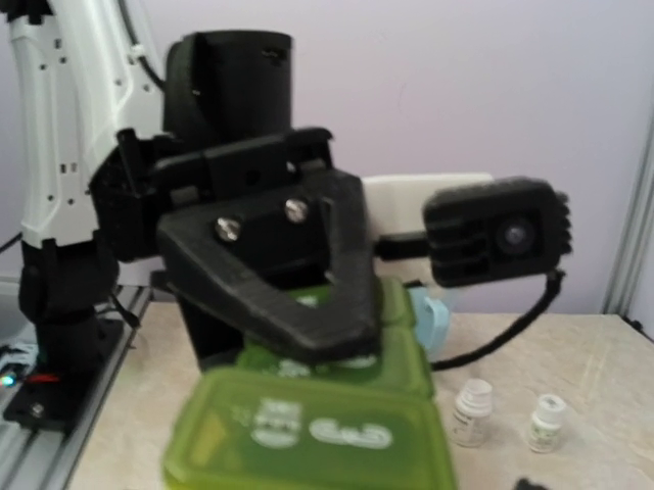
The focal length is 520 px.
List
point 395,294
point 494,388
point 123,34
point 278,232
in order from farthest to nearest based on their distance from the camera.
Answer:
point 494,388
point 123,34
point 278,232
point 395,294

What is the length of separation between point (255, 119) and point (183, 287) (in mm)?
108

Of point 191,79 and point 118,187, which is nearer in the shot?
point 191,79

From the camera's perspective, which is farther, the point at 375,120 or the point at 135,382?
the point at 375,120

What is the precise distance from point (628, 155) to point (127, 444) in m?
0.784

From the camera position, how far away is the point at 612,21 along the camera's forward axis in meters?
0.663

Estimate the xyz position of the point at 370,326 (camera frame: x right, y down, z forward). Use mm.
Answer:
(10, 16, 104)

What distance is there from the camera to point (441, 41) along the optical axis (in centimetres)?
65.2

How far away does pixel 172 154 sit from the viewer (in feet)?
0.884

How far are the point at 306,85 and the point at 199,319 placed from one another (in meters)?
0.540

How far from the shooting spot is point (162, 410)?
0.463m

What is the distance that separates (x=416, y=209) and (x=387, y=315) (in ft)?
0.306

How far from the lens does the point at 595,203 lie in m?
0.756

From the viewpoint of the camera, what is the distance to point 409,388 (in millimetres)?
90

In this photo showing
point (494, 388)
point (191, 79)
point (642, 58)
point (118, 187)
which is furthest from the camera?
point (642, 58)

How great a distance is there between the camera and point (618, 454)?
0.443 m

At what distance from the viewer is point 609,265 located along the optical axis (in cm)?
79.7

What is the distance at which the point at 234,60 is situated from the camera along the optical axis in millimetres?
222

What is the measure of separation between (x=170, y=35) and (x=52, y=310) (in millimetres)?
373

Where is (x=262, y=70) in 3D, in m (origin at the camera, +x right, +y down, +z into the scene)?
(-0.027, -0.079, 0.228)

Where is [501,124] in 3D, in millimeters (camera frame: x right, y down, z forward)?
(251, -170, 698)

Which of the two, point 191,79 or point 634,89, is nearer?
point 191,79

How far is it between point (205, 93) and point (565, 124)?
0.643 metres
